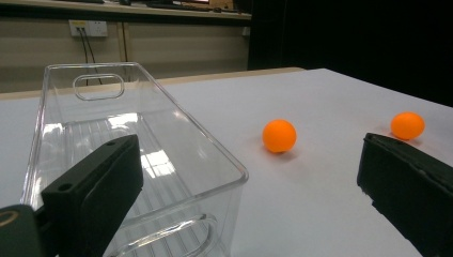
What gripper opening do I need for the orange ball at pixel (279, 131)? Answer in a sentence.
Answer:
My estimate is 39 mm.
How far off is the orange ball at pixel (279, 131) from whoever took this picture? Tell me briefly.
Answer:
Somewhere near 263 mm.
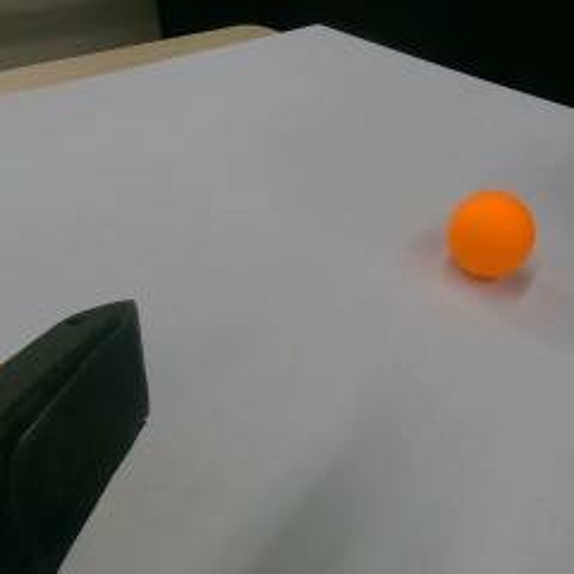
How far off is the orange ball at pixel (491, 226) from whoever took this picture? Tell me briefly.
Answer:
Somewhere near 230 mm.
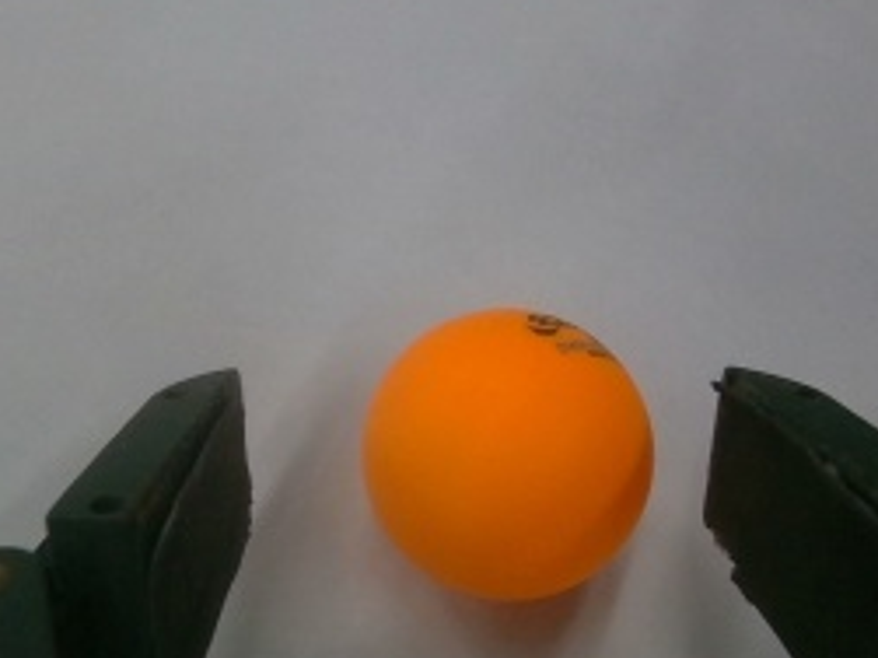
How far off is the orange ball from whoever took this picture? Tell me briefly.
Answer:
Somewhere near 91 mm.
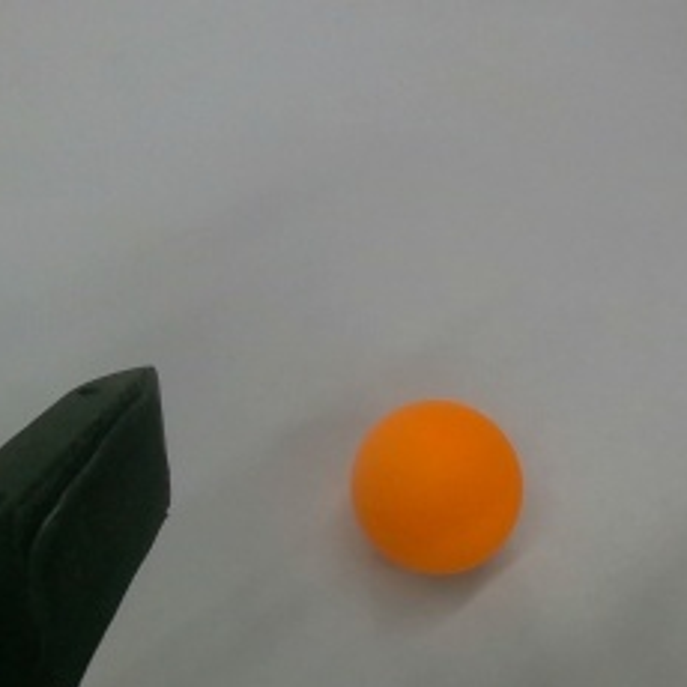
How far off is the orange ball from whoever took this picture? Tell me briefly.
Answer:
Somewhere near 141 mm.
